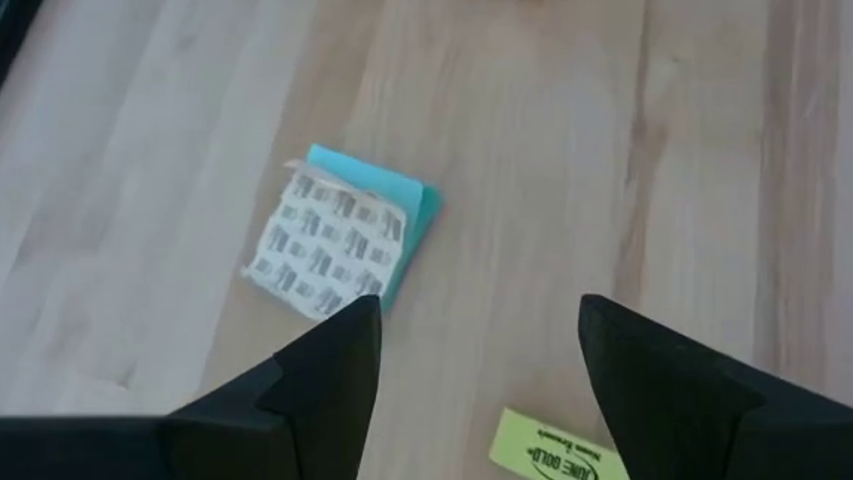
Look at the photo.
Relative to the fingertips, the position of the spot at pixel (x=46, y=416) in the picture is lower.
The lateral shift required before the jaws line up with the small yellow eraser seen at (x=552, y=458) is 3.0 cm right.
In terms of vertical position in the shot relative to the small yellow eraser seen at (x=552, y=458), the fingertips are further up.
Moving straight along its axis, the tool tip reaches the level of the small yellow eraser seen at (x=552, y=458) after 3.7 cm.
